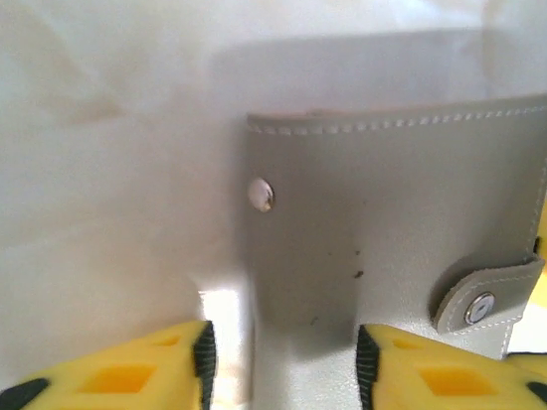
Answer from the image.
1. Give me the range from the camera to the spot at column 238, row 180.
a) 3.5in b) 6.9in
a) 3.5in
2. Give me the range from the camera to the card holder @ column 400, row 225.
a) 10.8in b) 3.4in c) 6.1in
b) 3.4in
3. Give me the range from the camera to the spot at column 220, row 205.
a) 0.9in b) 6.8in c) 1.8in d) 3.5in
d) 3.5in
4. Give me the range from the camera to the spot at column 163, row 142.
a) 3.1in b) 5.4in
a) 3.1in
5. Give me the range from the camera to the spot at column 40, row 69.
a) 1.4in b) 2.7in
b) 2.7in
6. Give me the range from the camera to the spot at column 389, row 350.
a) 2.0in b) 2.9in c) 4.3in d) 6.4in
b) 2.9in
